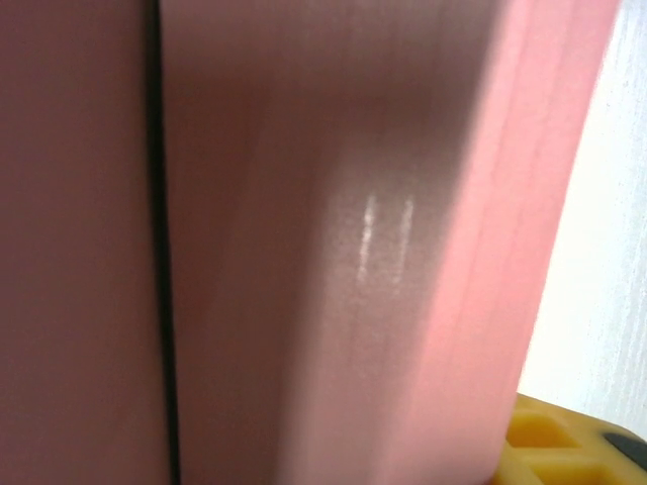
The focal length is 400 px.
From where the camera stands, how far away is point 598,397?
0.496 ft

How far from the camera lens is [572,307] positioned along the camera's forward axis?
0.479 feet

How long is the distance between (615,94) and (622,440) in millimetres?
120

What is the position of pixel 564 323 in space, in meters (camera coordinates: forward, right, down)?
(0.147, 0.092, 0.030)

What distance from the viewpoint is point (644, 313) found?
0.144 meters

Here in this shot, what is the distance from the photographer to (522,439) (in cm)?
6.9

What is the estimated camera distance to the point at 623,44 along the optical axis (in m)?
0.129

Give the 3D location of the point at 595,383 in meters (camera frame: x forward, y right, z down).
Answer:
(0.150, 0.106, 0.054)

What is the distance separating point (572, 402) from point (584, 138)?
0.100m

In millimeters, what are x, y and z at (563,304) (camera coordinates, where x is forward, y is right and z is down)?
(146, 90, 23)

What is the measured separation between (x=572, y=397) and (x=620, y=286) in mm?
46

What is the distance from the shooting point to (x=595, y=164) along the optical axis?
0.447ft

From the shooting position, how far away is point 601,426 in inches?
2.51

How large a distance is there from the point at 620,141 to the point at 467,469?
0.130 metres

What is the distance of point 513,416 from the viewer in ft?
0.225

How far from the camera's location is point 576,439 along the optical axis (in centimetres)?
6.1
